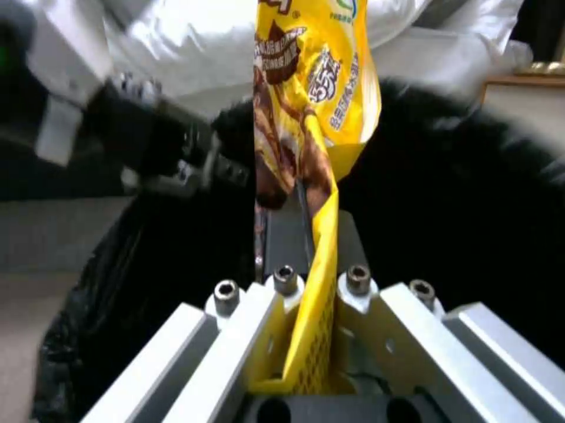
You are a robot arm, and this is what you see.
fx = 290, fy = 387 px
1. What's the spatial distance between pixel (192, 33) and pixel (474, 33) (inches)?
32.1
2. How much distance separates the camera from pixel (480, 62) (inches)?
32.7
3. Depth reading at pixel (504, 66) (inches)?
33.6
4. Determine whether pixel (171, 64) is located at a distance greater than 36 in from the camera.
no
5. How far off is pixel (521, 24) from whoever took this picture (inches)?
37.1
6. Looking at this photo, would you say pixel (474, 33) is nearer to the camera than pixel (192, 33)?
no
7. Find the distance between pixel (398, 29) and the camera. [inches]
28.4
